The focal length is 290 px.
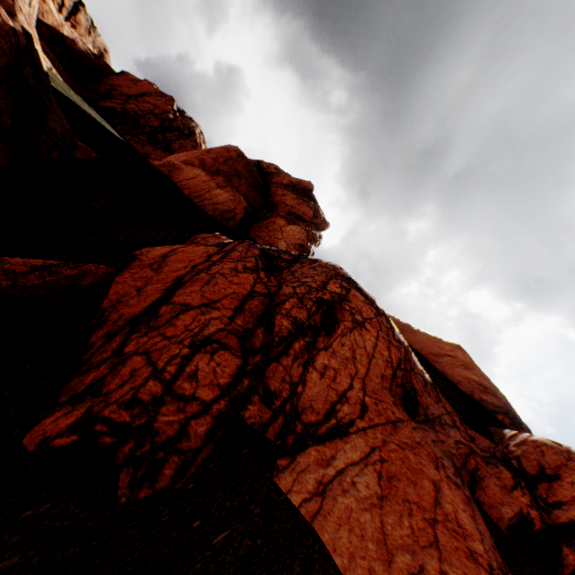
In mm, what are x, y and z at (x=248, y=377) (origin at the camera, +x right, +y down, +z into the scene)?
(-513, 1183, 3872)

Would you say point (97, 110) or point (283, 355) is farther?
point (97, 110)

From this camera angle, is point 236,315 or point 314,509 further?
point 236,315

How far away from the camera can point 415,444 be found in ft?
13.1

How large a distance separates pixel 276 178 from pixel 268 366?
64.3 ft

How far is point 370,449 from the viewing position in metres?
3.79

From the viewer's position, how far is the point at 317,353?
4459mm

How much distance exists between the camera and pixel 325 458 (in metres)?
3.60

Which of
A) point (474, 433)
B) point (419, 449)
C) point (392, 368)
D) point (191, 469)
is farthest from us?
point (474, 433)

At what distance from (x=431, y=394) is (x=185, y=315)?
4508mm

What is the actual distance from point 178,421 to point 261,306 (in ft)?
6.45

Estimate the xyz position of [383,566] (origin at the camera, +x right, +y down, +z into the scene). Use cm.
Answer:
(94, 274, 290)

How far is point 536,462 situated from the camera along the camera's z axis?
4595 millimetres

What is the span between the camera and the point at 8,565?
2.26 meters

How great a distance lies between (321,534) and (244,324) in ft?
8.50

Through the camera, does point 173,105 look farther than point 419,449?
Yes

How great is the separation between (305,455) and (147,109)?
38.4m

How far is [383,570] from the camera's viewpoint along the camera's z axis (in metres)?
2.87

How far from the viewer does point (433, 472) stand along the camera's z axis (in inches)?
145

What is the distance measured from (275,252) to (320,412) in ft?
11.8

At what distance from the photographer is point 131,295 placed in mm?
5290

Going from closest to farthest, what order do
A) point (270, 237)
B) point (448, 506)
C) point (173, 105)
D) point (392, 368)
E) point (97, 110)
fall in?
1. point (448, 506)
2. point (392, 368)
3. point (270, 237)
4. point (97, 110)
5. point (173, 105)

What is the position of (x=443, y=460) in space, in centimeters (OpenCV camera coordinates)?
(212, 236, 400)
